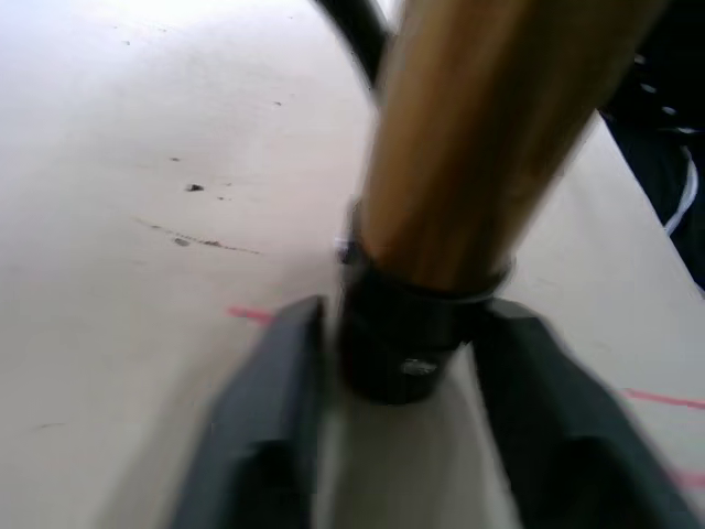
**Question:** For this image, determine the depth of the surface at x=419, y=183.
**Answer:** Roughly 2.4 in from the viewpoint.

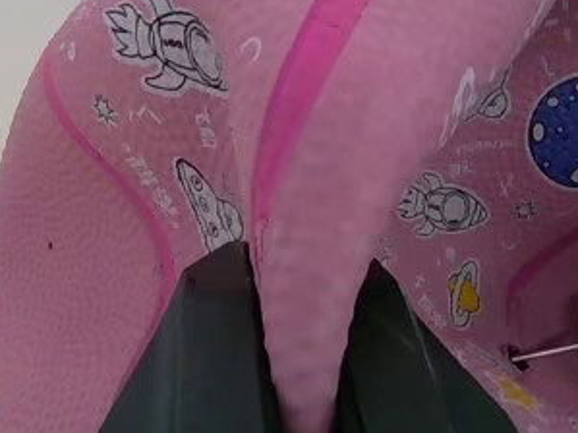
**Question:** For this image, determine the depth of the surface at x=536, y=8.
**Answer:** Roughly 3.3 in from the viewpoint.

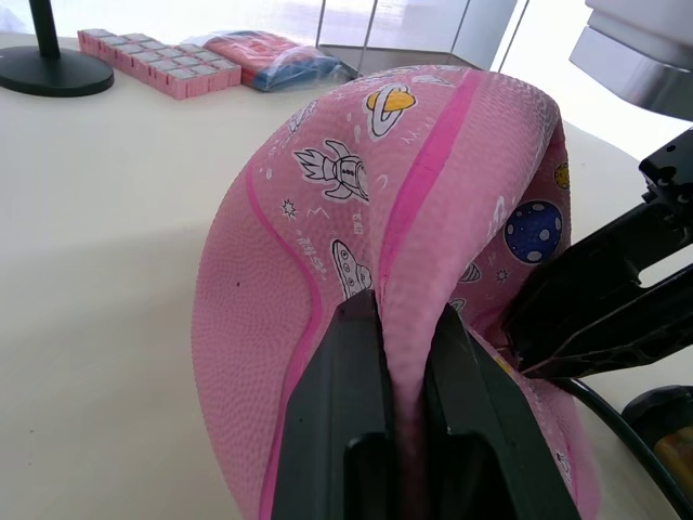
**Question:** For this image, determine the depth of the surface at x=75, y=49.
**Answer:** Roughly 16.9 in from the viewpoint.

